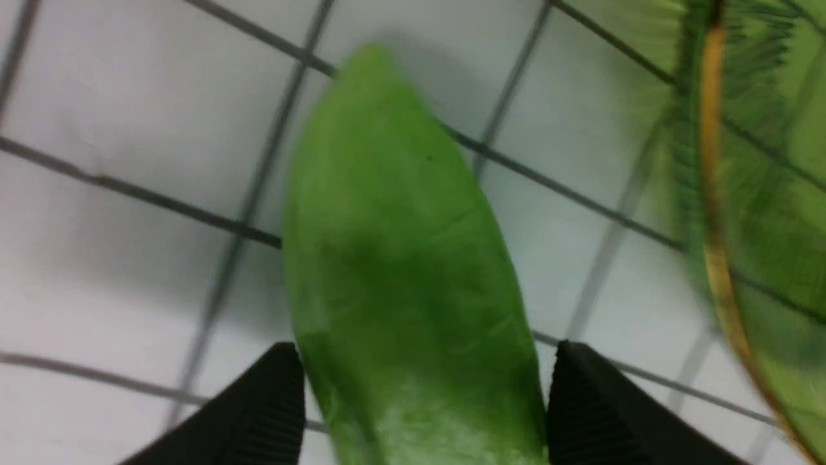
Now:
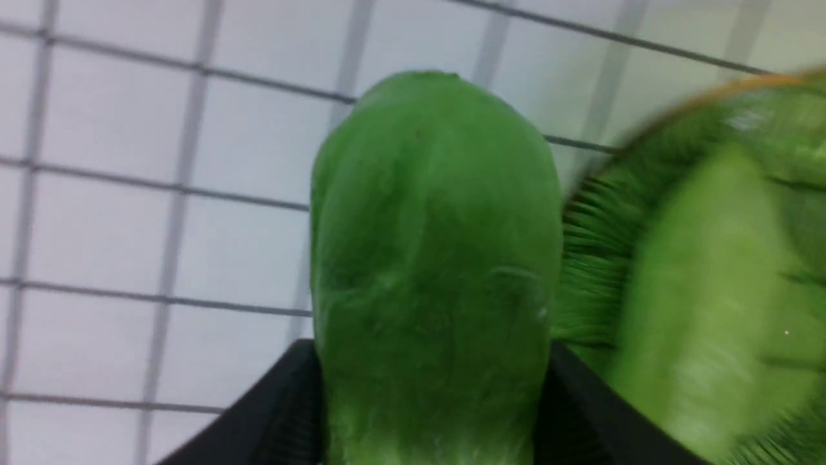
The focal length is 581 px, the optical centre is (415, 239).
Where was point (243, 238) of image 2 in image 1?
out of view
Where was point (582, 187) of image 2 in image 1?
out of view
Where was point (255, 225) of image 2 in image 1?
out of view
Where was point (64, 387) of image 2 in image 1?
out of view
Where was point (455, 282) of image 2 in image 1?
moved
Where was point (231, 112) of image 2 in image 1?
out of view
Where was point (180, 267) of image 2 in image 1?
out of view
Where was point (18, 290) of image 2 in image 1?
out of view
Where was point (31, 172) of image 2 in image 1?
out of view
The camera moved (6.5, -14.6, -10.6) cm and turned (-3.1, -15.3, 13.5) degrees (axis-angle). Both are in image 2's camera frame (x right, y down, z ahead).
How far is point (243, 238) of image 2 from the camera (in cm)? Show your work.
Same point in image 1: out of view, so can't triangulate
Depth by eye ≈ 20.9 cm
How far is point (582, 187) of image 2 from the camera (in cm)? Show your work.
Same point in image 1: out of view, so can't triangulate
Depth by eye ≈ 22.1 cm
